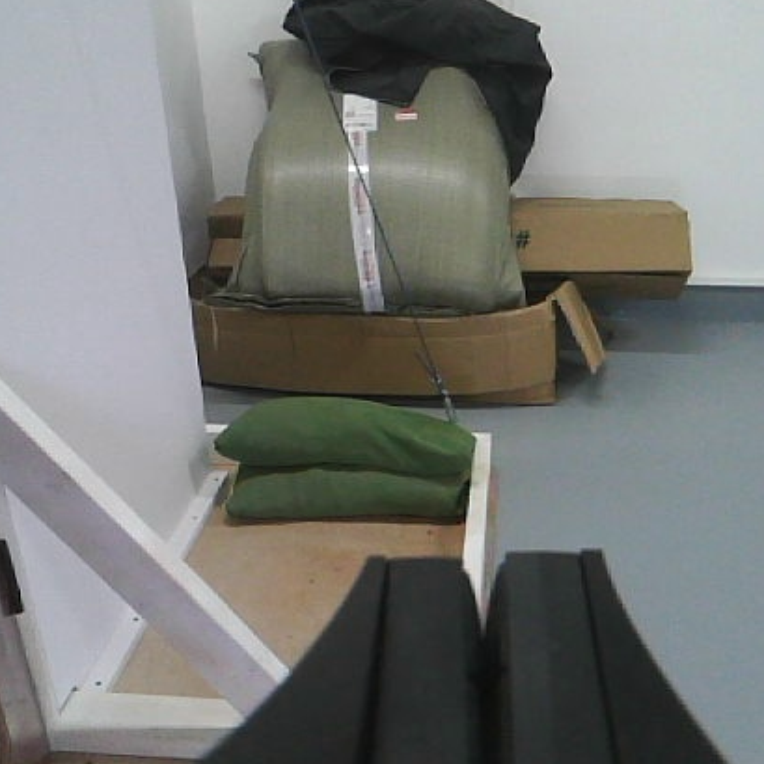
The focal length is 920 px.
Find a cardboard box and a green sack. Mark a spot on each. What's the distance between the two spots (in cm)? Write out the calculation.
Cardboard box: pixel (615, 246), depth ≈ 226.9 cm
Green sack: pixel (291, 433), depth ≈ 167.5 cm
Offset across the image ≈ 80.2 cm
Depth offset = 226.9 − 167.5 = 59.4 cm
Total distance = √(offset across the image² + depth offset²) = √(80.2² + 59.4²) = 99.8 cm
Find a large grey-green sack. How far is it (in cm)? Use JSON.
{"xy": [436, 164], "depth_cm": 199.5}
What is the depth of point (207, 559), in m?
1.606
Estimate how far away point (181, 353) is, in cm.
163.9
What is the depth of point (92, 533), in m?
1.063
